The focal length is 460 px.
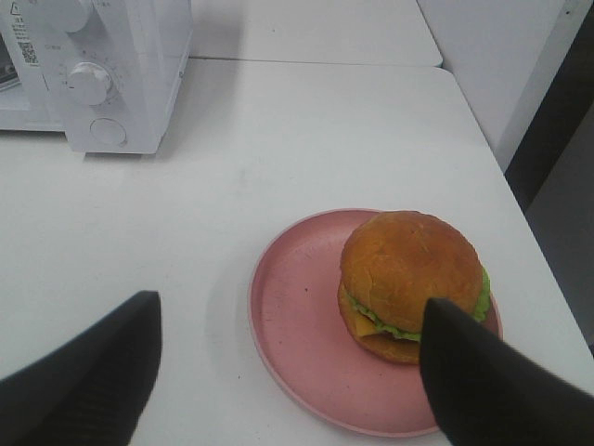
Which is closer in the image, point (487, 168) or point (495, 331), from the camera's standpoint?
point (495, 331)

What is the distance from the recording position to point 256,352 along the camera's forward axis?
37.5 cm

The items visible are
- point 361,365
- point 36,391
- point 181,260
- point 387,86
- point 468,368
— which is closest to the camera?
point 36,391

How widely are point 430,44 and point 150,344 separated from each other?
746mm

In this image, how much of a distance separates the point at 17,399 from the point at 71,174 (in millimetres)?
494

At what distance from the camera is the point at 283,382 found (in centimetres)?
33.9

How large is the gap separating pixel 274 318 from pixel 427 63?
1.620 ft

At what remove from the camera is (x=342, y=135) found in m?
0.58

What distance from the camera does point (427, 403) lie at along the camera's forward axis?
1.112 feet

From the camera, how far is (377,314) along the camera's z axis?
0.32 m

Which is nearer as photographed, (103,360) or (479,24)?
(103,360)

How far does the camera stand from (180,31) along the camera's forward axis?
62.0cm

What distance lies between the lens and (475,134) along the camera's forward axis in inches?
23.09

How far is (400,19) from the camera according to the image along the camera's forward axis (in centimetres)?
80.6

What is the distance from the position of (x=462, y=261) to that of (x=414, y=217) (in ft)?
0.15

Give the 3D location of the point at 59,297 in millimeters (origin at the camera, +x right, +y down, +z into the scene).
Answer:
(-206, 81, 406)

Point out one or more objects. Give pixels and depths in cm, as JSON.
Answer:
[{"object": "pink plate", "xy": [297, 320], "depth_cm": 38.6}, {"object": "burger", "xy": [410, 282], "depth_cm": 29.8}]

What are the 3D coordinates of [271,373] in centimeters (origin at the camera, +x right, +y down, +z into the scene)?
(-1.9, 12.4, 34.2)
